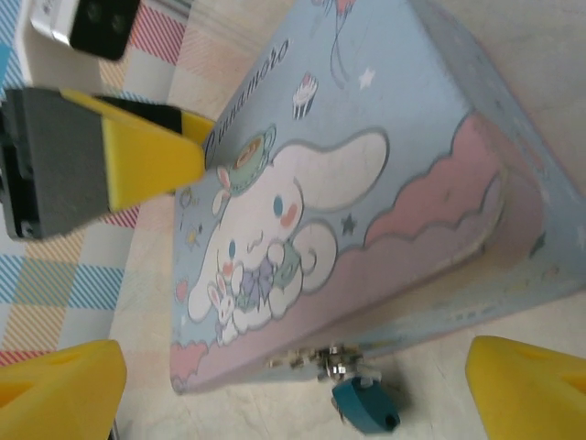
Question: How much left-right adjustment before the fingers are lined up with the blue padlock? Roughly is fine. Don't use digits.
Answer: Right by twenty-eight millimetres

Question: What forward advance puts the fingertips level with the blue padlock? Roughly is fine. Don't use digits.
Answer: Twenty-seven millimetres

